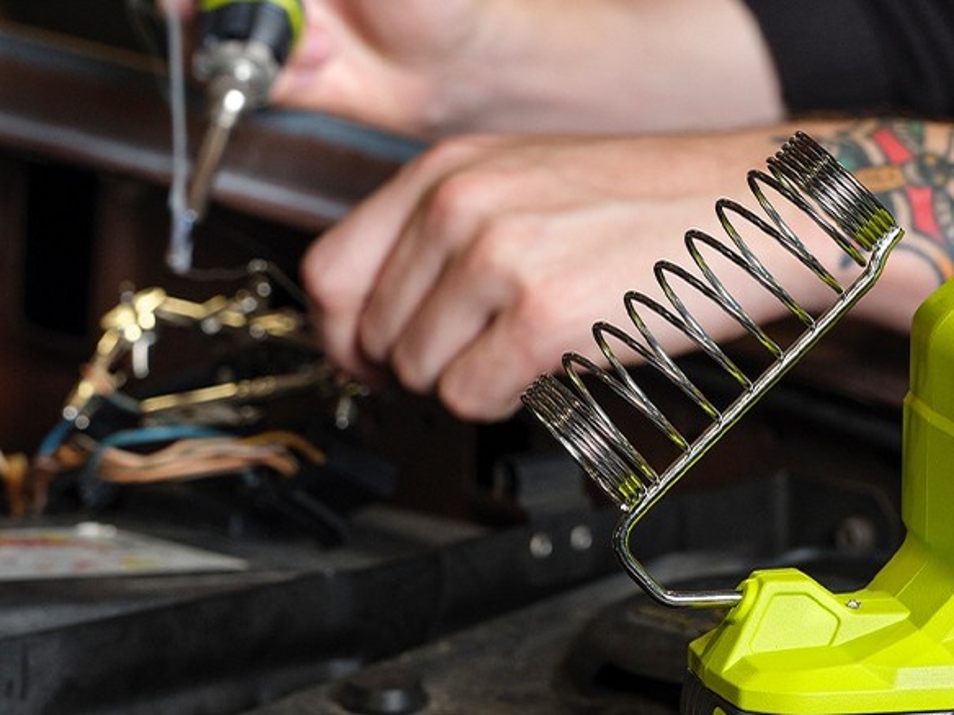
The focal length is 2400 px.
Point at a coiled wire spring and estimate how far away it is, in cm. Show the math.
Pixel: (605, 436)
Opposite edges: (598, 485), (847, 172)
Span in pixels = √((847 - 598)² + (485 - 172)²) = 400 px
True span ≈ 9.8 cm
Depth = focal length · true span / span in pixels = 2400 · 9.8 / 400 = 58.8 cm
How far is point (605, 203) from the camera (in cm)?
85.7
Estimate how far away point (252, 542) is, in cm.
86.2
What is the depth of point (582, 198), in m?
0.860
